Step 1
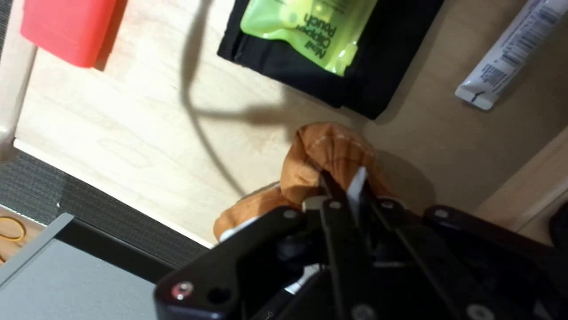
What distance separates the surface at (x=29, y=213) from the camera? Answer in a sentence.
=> In camera coordinates, the surface at (x=29, y=213) has a depth of 114 centimetres.
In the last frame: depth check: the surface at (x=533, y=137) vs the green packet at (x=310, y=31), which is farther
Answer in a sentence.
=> Given the surface at (x=533, y=137) and the green packet at (x=310, y=31), the farther one from the lens is the surface at (x=533, y=137).
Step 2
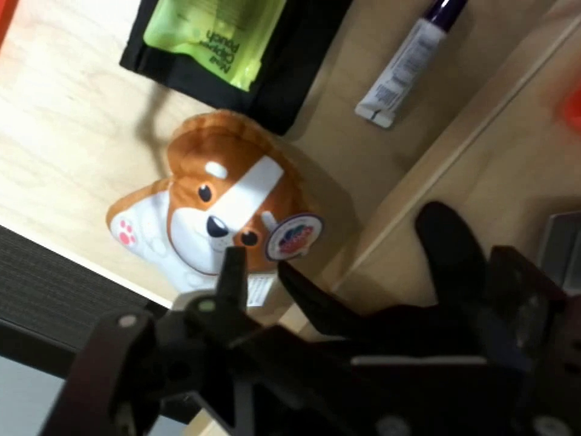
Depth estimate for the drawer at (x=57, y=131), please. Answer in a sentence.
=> The camera sees the drawer at (x=57, y=131) at a depth of 28 centimetres.
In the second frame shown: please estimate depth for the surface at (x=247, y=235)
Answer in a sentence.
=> The surface at (x=247, y=235) appears at a camera distance of 24 centimetres.
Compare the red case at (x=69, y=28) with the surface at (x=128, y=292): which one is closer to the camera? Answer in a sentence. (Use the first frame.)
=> When the red case at (x=69, y=28) and the surface at (x=128, y=292) are compared by distance to the camera, the closer is the red case at (x=69, y=28).
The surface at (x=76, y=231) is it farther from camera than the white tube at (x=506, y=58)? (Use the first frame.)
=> yes
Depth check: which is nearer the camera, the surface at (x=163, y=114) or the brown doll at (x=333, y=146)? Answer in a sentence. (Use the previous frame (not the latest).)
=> Of the surface at (x=163, y=114) and the brown doll at (x=333, y=146), nearest the camera position is the brown doll at (x=333, y=146).
